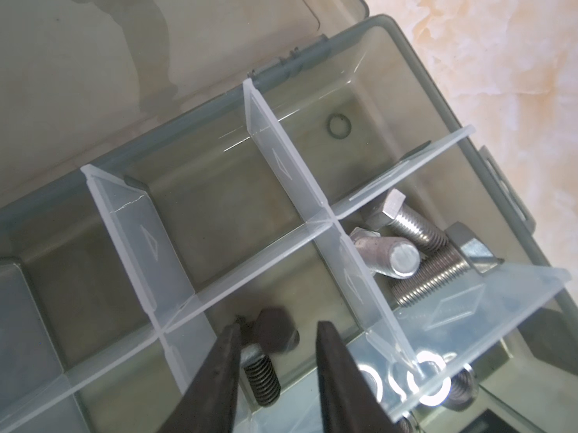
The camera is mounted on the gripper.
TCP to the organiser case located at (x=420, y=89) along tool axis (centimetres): 7.1
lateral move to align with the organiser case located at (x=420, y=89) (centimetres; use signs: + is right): 7.2
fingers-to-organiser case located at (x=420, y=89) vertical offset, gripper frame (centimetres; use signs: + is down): -7.2
